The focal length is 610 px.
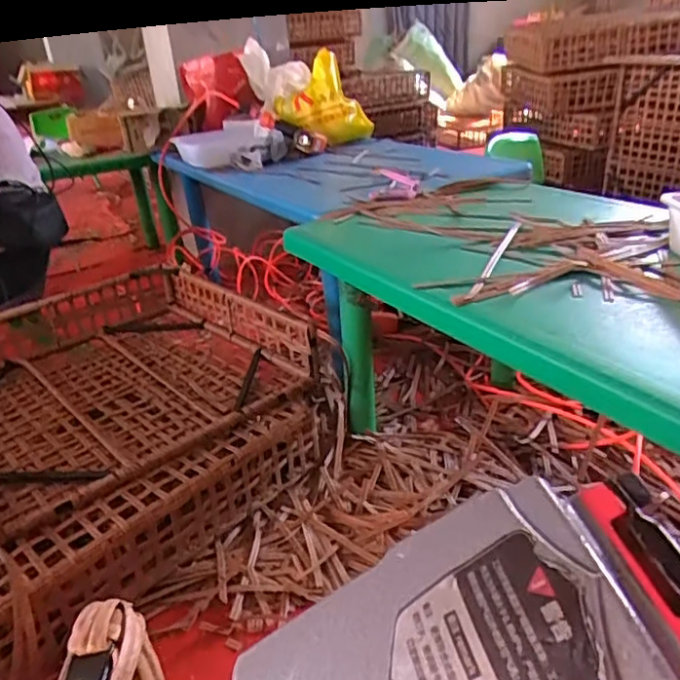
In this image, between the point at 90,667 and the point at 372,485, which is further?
the point at 372,485

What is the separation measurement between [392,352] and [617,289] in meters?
0.906

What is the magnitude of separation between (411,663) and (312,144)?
1.650 m

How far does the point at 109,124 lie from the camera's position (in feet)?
7.515

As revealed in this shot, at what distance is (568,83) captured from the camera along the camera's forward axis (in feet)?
6.774

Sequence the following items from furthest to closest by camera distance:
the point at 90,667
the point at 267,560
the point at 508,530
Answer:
the point at 267,560 → the point at 90,667 → the point at 508,530

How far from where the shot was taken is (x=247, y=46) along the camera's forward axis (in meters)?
1.949

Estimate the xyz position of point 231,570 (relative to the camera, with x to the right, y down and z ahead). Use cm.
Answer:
(-18.2, 38.5, 102.5)

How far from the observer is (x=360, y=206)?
1.165 metres

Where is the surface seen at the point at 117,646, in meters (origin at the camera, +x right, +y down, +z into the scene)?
(-0.076, 0.105, 0.210)

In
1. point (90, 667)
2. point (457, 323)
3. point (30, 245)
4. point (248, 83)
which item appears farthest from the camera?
point (248, 83)

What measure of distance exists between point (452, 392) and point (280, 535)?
60.2cm

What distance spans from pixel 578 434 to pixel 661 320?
23.91 inches

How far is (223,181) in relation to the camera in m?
1.536

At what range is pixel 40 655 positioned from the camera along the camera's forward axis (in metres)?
0.843

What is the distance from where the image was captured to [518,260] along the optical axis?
0.896m

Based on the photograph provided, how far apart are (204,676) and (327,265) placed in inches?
25.79

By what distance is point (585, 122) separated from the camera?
2039mm

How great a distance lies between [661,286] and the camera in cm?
78.1

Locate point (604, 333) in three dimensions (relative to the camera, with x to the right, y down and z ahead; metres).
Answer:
(0.294, -0.007, 0.681)

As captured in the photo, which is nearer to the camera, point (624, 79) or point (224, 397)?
point (224, 397)

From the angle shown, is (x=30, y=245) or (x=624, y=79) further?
(x=624, y=79)

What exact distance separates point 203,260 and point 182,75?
62.6cm
